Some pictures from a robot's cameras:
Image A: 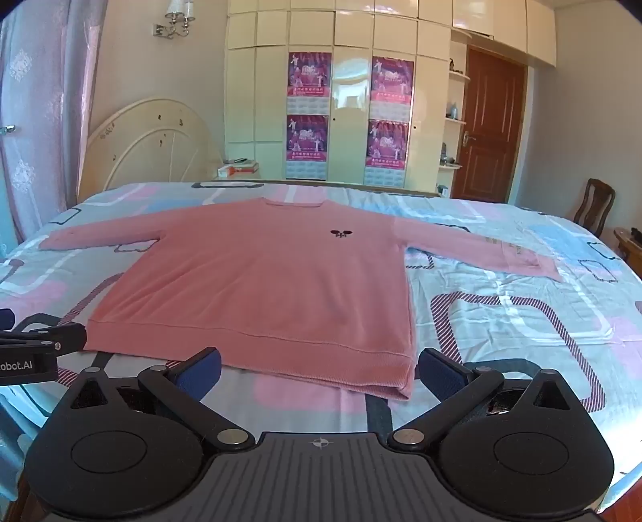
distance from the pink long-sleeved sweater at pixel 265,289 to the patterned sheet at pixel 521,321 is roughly 15.2 in
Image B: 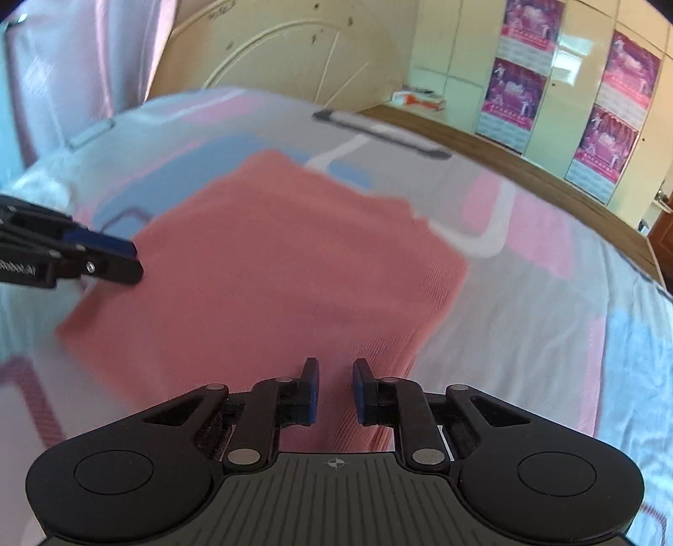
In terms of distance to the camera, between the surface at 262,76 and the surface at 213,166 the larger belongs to the surface at 262,76.
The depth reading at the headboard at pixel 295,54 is 39.0 in.
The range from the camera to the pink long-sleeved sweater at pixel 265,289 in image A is 16.5 in.
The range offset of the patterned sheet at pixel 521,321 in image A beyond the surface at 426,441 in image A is 12.6 in.
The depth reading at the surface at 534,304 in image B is 9.3 in.
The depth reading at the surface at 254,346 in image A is 12.8 in.
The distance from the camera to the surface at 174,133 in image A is 62.5 in.
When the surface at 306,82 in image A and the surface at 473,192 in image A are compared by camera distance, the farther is the surface at 473,192 in image A.
